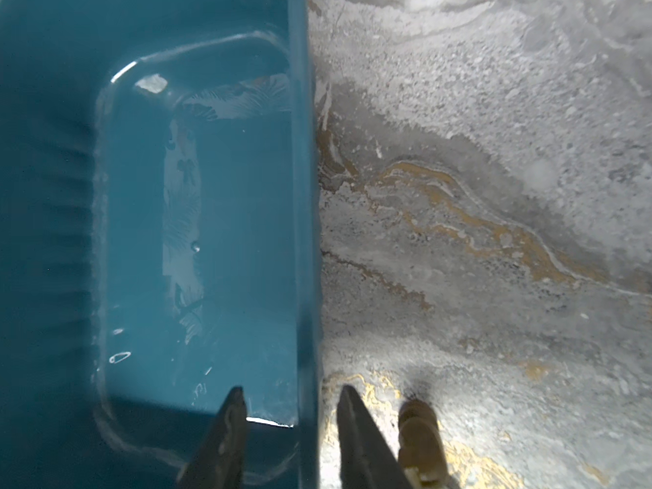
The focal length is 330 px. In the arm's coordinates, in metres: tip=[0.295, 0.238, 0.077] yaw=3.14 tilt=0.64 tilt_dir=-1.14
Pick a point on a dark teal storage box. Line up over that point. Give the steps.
Dark teal storage box: at (137, 275)
Going straight down, the gripper lands at: (296, 406)
Error right in the image ≈ -0.116 m
Error up in the image ≈ 0.030 m
Image right, in the arm's axes = (cos(yaw), sin(yaw)) = (cos(3.14), sin(3.14)) = (-1.000, 0.002)
Image up, in the arm's axes = (-sin(yaw), cos(yaw)) = (-0.002, -1.000)
Move = error right × image right + error up × image up = -0.116 × (-1.000, 0.002) + 0.030 × (-0.002, -1.000) = (0.116, -0.030) m
Goal = tip + move = (0.295, 0.238) + (0.116, -0.030) = (0.411, 0.208) m
Distance to move = √(0.116² + (-0.030)²) = 0.120 m
Lined up before moving (within 0.02 m)? 0.120 ≥ 0.02, so no
